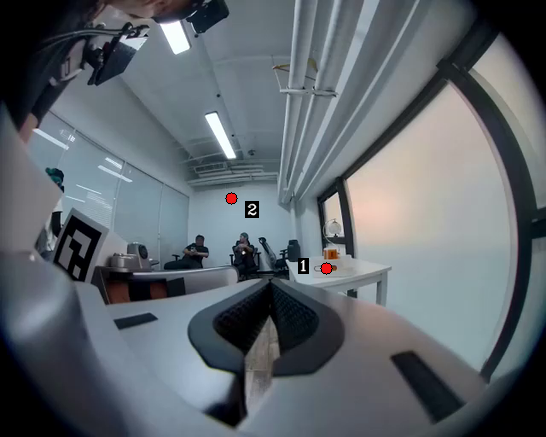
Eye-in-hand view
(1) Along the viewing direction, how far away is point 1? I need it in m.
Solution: 0.68 m
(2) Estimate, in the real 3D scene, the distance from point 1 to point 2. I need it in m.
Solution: 3.46 m
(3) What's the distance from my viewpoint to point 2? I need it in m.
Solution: 3.67 m
